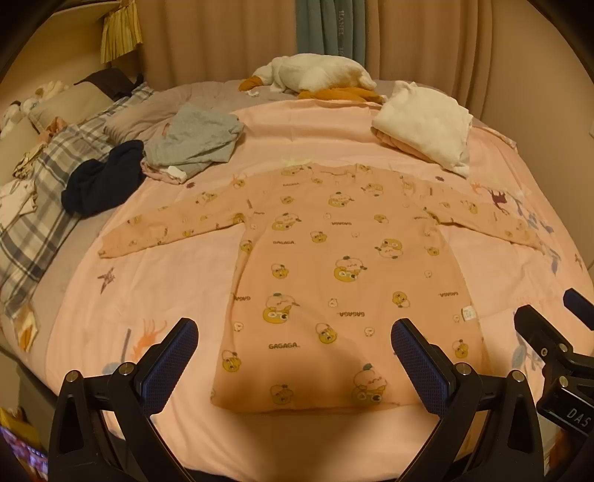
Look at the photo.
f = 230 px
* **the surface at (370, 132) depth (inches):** 21.6
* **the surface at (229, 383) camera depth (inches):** 8.7
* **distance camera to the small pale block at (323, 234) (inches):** not in view
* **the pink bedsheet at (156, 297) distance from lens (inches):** 11.8
